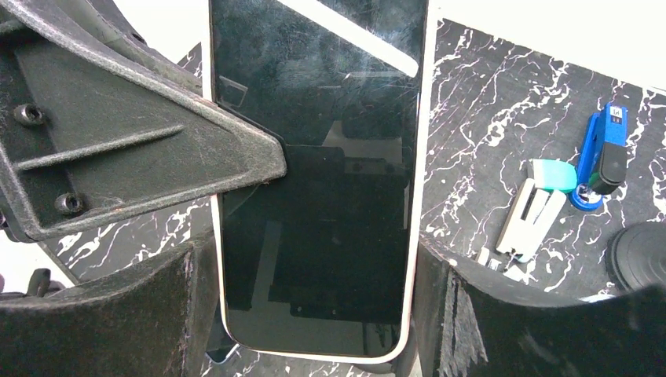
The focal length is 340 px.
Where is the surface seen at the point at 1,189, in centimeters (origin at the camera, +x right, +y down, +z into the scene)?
(-10.0, -0.1, 10.2)

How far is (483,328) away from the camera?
7.7 centimetres

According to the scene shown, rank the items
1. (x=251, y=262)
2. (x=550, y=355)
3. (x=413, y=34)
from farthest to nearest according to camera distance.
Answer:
1. (x=251, y=262)
2. (x=413, y=34)
3. (x=550, y=355)

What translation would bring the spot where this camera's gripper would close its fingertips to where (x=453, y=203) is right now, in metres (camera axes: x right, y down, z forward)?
(0.171, -0.003, 0.313)

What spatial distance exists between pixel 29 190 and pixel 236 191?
6.1 centimetres

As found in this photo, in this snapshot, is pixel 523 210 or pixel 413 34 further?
pixel 523 210

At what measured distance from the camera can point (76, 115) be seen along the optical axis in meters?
0.108

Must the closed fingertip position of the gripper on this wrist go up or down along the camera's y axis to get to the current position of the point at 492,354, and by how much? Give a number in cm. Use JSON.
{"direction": "down", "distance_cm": 1.8}

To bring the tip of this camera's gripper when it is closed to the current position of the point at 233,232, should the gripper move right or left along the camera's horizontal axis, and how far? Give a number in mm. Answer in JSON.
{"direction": "left", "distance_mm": 29}

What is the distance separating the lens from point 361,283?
0.123m

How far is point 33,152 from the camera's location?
105mm

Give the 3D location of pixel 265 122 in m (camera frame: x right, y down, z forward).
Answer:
(-0.023, -0.023, 0.114)

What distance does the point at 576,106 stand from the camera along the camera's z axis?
1.632ft

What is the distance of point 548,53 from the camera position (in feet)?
1.787

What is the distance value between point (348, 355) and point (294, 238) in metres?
0.051

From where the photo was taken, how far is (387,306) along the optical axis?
12.4cm

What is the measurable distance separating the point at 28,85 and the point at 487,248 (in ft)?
1.472

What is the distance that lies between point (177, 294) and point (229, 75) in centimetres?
7.1

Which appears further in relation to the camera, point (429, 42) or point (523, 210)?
point (523, 210)

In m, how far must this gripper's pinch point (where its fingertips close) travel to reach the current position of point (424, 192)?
0.352

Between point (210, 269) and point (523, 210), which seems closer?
point (210, 269)

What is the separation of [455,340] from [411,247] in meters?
0.033

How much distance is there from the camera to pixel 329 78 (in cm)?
10.9

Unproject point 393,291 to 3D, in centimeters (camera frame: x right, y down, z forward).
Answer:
(2.2, 3.6, 12.2)

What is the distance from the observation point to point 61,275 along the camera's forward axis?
1.631 feet

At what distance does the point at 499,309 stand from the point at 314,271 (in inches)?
2.69

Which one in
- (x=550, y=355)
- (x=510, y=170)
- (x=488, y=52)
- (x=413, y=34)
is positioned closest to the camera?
(x=550, y=355)
